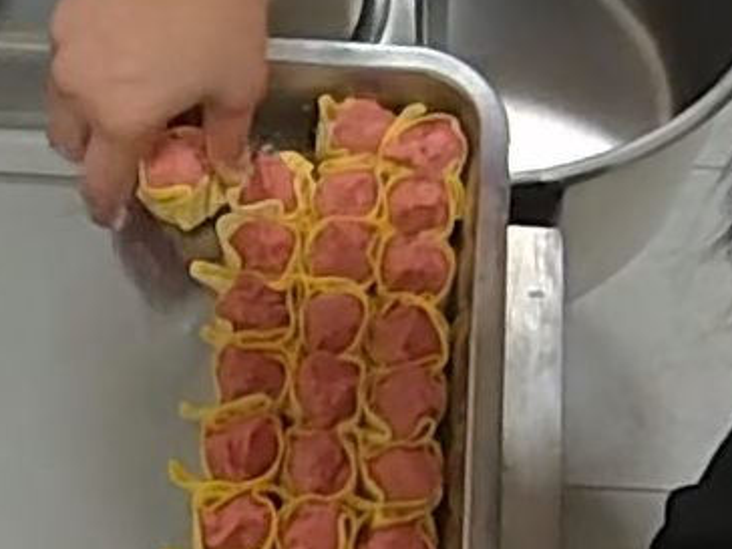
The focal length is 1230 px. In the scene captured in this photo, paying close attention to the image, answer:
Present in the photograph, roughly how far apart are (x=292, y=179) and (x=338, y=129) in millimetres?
30

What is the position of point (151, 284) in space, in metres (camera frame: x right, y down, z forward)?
(-0.091, 0.004, 0.538)

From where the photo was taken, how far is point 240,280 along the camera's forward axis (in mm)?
492

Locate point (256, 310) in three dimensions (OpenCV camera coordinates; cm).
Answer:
(-4.2, 1.4, 48.9)

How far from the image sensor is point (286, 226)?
0.505 metres

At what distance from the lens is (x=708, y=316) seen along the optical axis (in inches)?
52.49

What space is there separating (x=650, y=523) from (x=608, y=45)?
497mm

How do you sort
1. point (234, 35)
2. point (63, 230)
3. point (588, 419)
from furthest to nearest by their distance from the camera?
point (588, 419), point (63, 230), point (234, 35)

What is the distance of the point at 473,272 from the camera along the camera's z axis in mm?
501

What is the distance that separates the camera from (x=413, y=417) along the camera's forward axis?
1.530 ft

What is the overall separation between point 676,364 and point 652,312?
0.065m

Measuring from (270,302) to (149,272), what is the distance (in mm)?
75

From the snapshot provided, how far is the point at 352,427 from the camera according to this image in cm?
47.3

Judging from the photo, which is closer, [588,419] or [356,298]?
[356,298]

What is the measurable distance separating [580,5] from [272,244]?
76.7 cm

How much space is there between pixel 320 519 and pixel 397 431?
4.3cm

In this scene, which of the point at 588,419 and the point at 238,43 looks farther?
the point at 588,419

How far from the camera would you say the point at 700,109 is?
2.556ft

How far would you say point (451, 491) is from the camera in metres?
0.469

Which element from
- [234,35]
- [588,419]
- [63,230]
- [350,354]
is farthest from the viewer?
[588,419]

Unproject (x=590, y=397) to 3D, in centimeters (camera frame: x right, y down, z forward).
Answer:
(24.5, 13.5, 133.1)

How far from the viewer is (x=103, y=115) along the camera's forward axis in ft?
1.470

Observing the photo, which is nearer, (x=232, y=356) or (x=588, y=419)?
(x=232, y=356)
